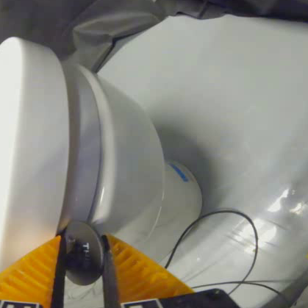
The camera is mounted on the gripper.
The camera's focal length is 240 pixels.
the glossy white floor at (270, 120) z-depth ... 44 cm
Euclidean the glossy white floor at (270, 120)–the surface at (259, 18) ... 34 cm
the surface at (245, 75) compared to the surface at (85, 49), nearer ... the surface at (245, 75)
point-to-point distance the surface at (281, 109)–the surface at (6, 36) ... 91 cm
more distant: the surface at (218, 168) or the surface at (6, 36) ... the surface at (6, 36)
